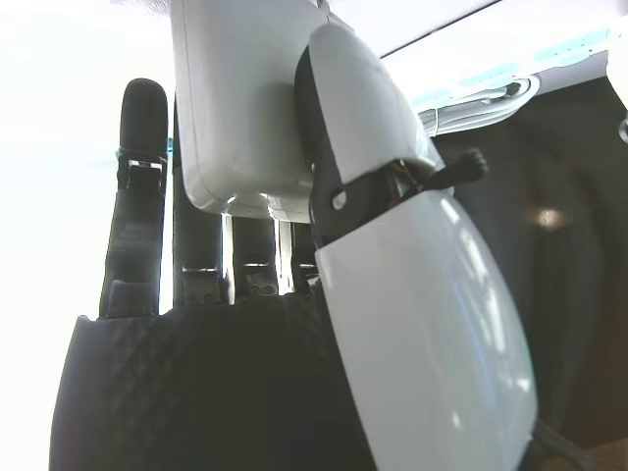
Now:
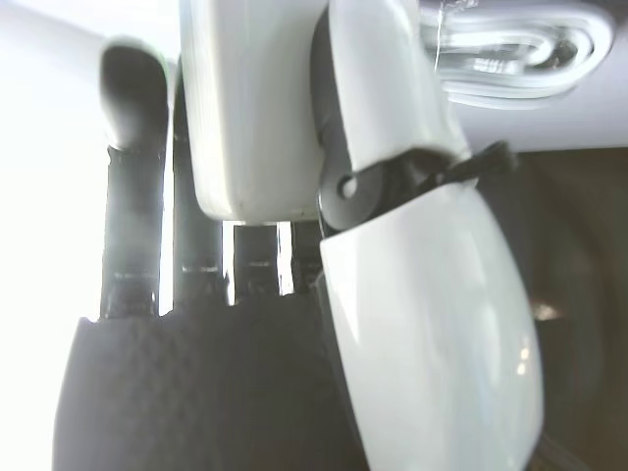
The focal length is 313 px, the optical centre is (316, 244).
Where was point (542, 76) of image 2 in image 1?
[502, 103]
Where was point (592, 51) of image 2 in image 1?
[530, 85]
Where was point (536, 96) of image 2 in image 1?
[501, 114]
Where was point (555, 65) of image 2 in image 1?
[509, 95]
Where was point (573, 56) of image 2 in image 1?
[519, 89]
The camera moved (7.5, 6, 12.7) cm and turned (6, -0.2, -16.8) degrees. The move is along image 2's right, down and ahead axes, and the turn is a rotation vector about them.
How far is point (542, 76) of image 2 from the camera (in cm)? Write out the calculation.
In image 1: (502, 103)
Lens distortion: too large to triangulate
Depth by eye ≈ 19.7 cm
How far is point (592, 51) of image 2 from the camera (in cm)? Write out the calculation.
In image 1: (530, 85)
Lens distortion: too large to triangulate
Depth by eye ≈ 17.9 cm
